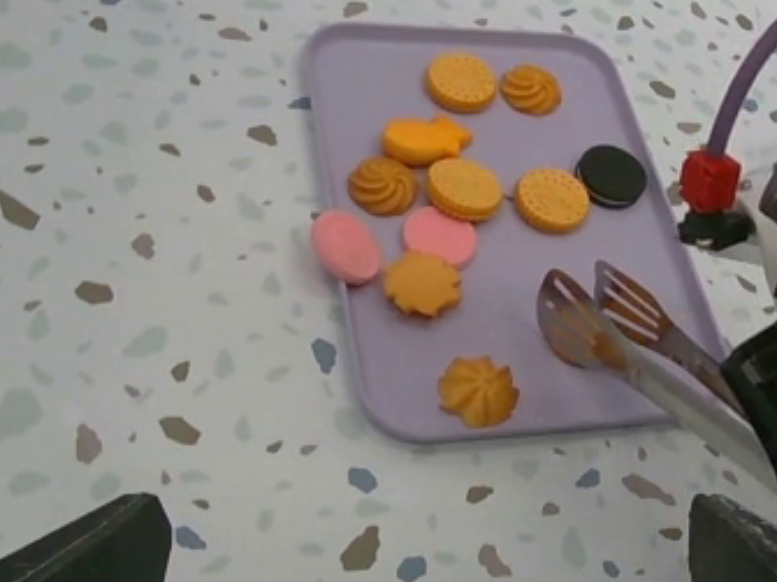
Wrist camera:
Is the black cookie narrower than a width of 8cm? Yes.
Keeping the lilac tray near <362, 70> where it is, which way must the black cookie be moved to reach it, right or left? left
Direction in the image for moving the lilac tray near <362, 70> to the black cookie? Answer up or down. down
